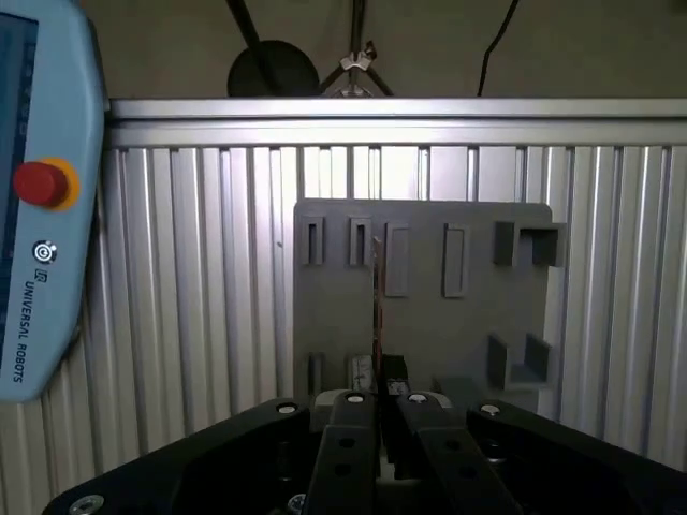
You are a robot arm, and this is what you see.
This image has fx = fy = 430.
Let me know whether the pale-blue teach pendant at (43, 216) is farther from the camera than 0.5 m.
no
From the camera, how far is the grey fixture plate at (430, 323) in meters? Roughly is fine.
0.34
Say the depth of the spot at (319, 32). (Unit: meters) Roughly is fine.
1.08
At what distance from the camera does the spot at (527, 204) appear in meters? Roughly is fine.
0.34
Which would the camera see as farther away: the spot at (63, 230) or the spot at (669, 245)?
spot at (669, 245)
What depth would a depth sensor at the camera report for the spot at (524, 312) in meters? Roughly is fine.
0.35
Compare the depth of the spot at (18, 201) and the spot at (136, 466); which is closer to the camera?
spot at (136, 466)
